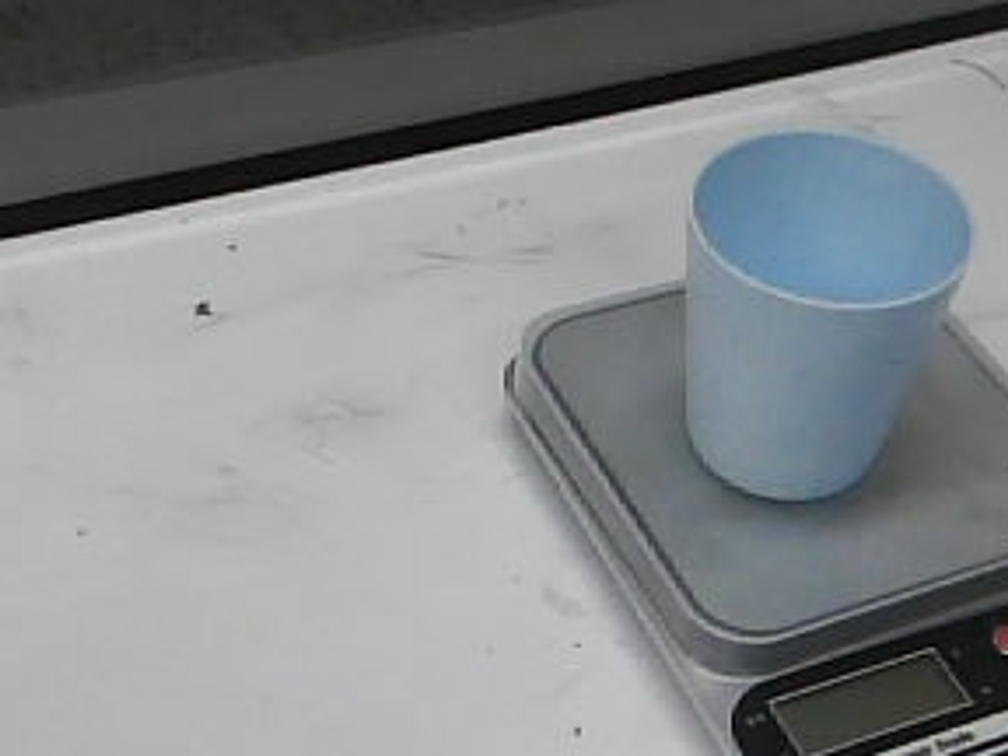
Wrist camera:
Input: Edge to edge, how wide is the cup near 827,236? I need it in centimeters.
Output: 6.6
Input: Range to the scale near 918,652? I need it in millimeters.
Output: 481
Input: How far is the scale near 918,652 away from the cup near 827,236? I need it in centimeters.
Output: 12.0
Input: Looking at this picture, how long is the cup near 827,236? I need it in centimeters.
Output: 9.9
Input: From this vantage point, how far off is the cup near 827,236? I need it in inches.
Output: 19.0
